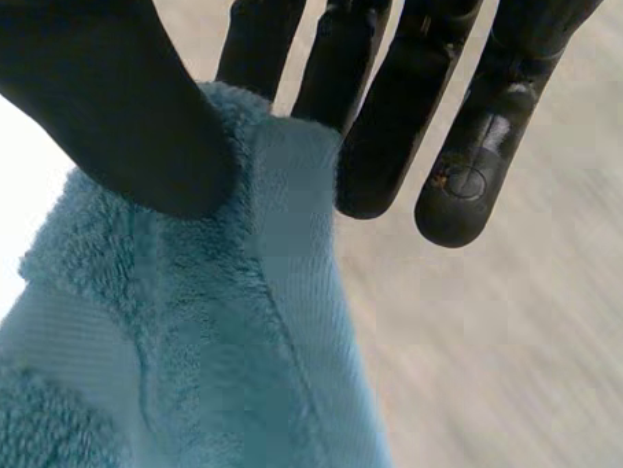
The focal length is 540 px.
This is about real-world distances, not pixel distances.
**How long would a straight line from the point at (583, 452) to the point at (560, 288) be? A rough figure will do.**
Around 14 cm.

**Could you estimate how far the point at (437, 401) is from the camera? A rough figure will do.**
The camera is 53 cm from the point at (437, 401).

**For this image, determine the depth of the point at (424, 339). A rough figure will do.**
Its depth is about 53 cm.

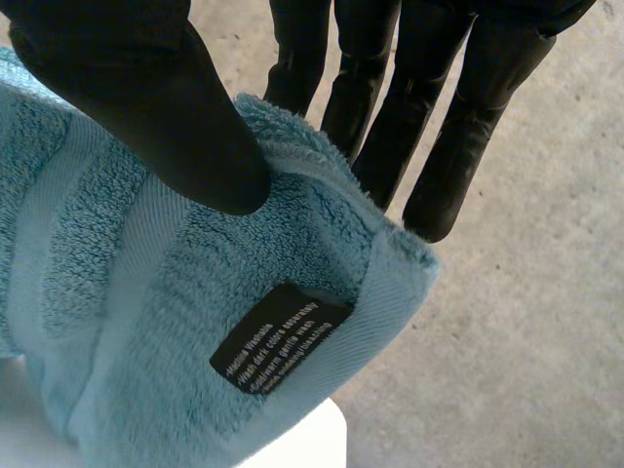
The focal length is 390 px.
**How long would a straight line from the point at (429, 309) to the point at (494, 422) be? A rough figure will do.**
Around 27 cm.

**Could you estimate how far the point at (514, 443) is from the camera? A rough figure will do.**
The camera is 73 cm from the point at (514, 443).

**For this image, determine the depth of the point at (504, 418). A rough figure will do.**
Its depth is about 73 cm.

